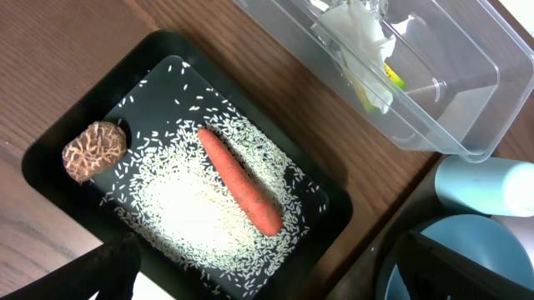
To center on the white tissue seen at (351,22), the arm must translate right.
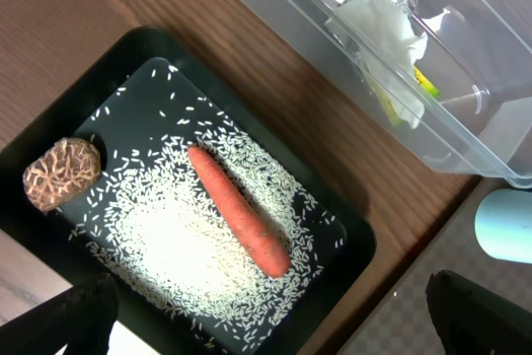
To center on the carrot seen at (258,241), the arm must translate left.
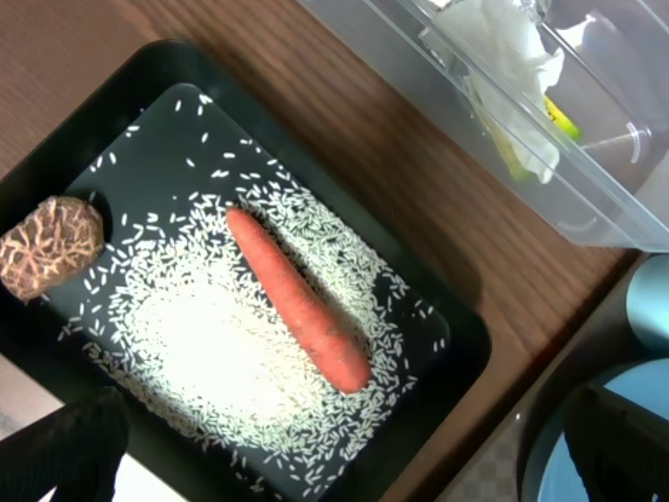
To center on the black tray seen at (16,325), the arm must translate left.
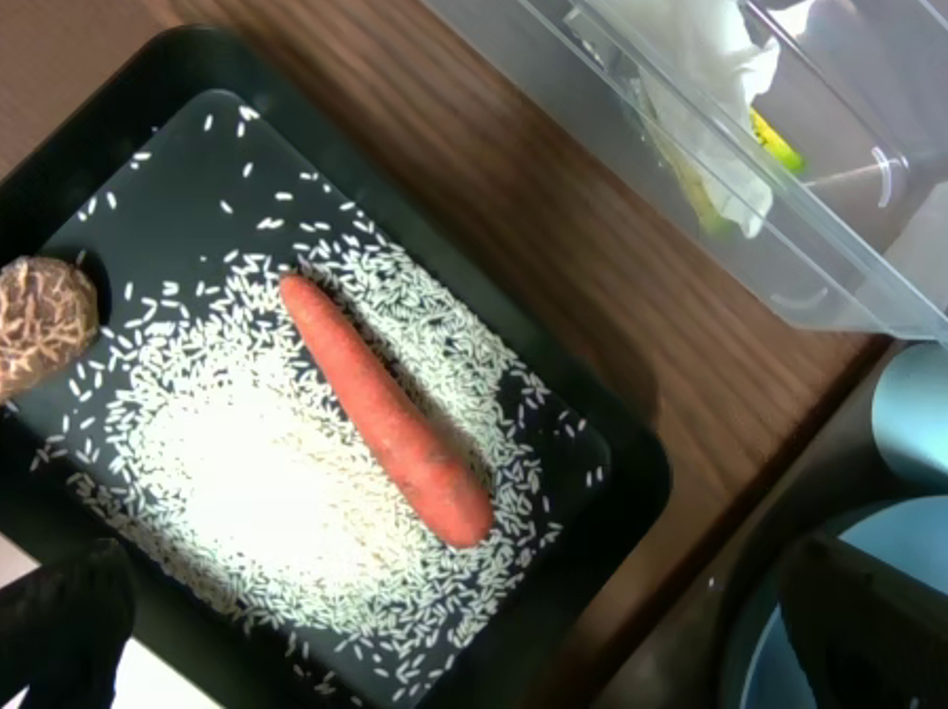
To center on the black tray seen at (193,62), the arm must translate left.
